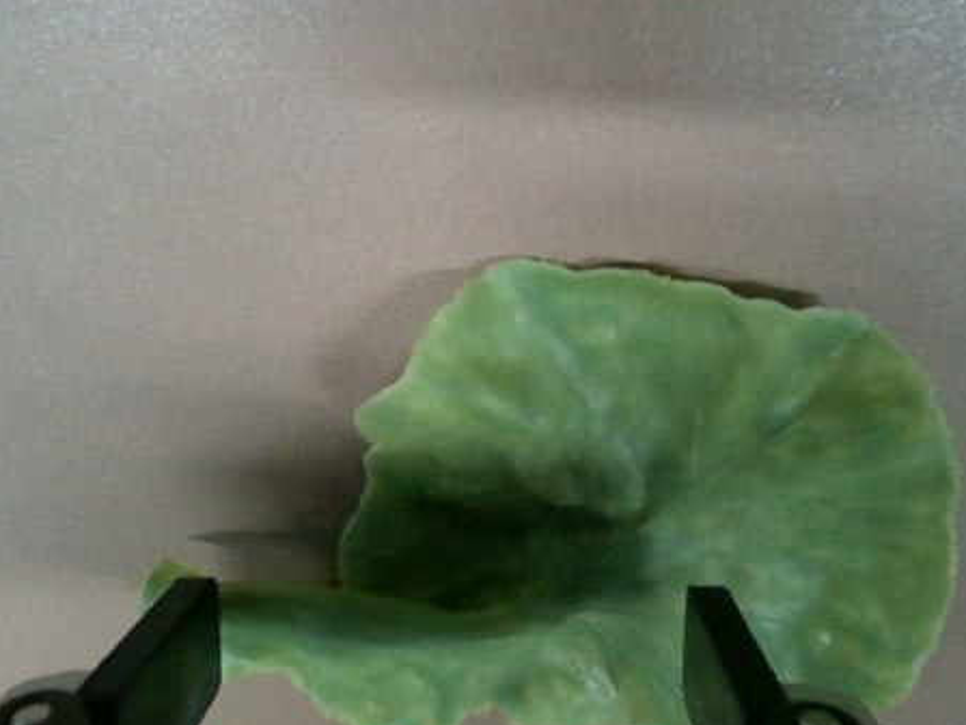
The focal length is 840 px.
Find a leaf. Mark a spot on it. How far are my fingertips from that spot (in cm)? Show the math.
Where the fingertips would meet: pixel (452, 629), depth: about 16.4 cm
Leaf: pixel (606, 439), depth: about 15.0 cm
Ahead = object depth - fingertip depth = 15.0 - 16.4 = -1.4 cm
Right of the fingertips: about 2.9 cm
Down from the fingertips: about -4.0 cm
Total distance = sqrt(ahead^2 + right^2 + down^2) = sqrt((-1.4)^2 + 2.9^2 + (-4.0)^2) = 5.1 cm
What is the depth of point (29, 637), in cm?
18.0
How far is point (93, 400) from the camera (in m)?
0.157
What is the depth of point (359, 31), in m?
0.130
